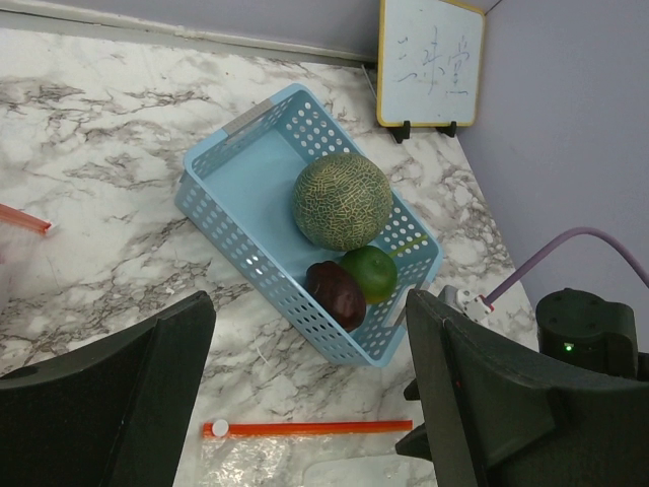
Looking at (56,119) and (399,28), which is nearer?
(56,119)

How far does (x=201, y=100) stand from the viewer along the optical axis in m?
0.501

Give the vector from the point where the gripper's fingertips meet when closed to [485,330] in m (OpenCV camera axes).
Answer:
(0.048, 0.002, -0.047)

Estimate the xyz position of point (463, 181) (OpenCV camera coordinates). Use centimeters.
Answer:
(26.8, -13.4, 78.5)

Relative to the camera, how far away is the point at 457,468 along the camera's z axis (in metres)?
0.095

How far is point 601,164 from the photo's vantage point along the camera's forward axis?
68.1 centimetres

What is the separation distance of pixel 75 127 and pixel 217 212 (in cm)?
17.5

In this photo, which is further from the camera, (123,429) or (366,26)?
(366,26)

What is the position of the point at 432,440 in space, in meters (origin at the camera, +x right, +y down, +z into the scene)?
(0.031, 0.057, 0.118)

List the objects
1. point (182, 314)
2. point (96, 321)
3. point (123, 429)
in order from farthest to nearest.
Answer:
point (96, 321) → point (182, 314) → point (123, 429)

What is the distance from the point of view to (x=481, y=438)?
0.263ft

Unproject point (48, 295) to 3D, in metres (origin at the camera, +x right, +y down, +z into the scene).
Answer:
(-0.245, 0.041, 0.345)

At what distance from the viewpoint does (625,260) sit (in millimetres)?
683

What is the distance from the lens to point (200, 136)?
0.483 meters

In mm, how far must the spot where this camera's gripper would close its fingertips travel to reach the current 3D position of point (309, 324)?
290

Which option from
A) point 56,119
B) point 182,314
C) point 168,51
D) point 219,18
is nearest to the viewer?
point 182,314

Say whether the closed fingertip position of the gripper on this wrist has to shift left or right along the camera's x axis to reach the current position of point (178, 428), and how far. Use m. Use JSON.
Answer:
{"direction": "left", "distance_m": 0.035}

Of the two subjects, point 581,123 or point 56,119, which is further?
point 581,123

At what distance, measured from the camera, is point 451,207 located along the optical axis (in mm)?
732

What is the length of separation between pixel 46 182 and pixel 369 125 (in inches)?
18.72

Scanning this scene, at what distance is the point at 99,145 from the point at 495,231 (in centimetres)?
69.0

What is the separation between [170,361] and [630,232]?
2.606 feet

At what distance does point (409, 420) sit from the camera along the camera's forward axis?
0.511 meters

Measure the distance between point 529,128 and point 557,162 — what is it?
0.085 m

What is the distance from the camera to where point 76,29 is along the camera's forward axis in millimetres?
441

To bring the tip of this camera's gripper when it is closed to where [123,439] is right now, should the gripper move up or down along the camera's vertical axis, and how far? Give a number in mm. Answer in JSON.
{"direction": "down", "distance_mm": 21}

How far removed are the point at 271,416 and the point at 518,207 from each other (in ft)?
2.102
